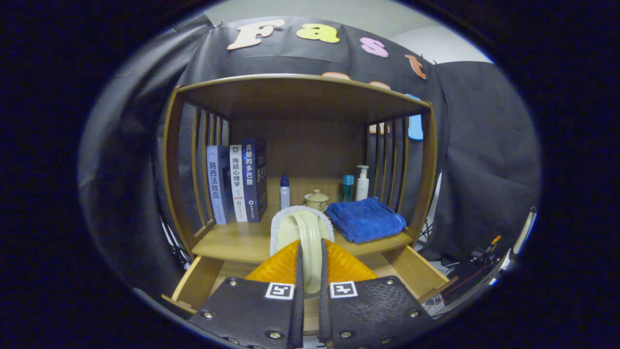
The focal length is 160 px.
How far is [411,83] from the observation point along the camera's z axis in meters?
0.598

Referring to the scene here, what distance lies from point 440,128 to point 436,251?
1.157 m

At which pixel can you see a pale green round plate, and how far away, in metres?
(304, 231), 0.143 metres

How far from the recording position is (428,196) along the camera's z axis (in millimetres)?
293

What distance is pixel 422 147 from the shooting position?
0.713 m

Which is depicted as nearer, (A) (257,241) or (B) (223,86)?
(B) (223,86)

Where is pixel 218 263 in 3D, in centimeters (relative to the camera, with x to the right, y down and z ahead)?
(-24.9, 25.1, 30.8)

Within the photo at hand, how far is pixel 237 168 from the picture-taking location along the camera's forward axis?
383mm

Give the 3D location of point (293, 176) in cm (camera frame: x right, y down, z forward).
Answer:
(-7.2, -2.1, 58.8)

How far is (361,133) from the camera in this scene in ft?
1.996

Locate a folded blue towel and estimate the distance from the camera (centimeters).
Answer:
[365, 219], 35.3 centimeters

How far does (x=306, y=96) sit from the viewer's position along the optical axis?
0.288 metres

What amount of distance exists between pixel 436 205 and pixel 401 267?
3.055ft

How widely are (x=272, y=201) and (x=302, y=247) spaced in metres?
0.482

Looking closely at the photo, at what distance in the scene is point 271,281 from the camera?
0.071 meters

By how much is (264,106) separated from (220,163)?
0.661 ft

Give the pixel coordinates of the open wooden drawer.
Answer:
(197, 287)

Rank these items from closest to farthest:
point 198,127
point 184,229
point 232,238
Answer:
point 184,229 → point 198,127 → point 232,238

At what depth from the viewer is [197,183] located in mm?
301

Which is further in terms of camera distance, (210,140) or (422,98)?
(422,98)
